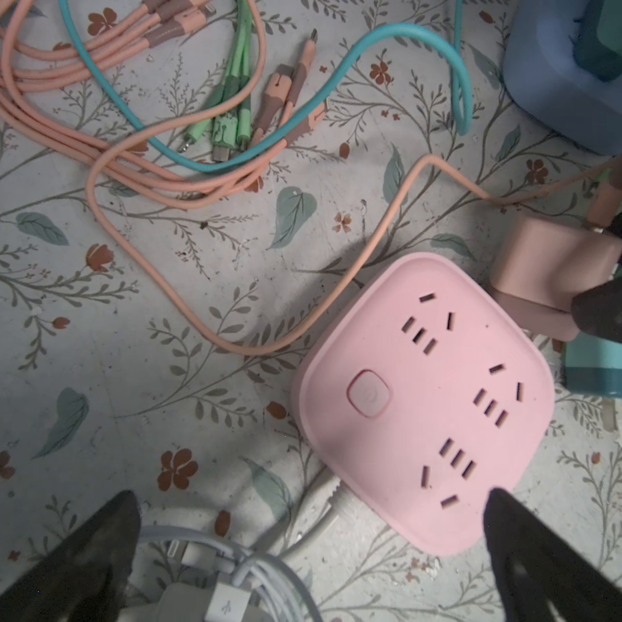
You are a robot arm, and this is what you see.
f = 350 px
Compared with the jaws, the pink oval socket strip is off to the right.
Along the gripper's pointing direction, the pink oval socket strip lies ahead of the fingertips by 0.052 m.
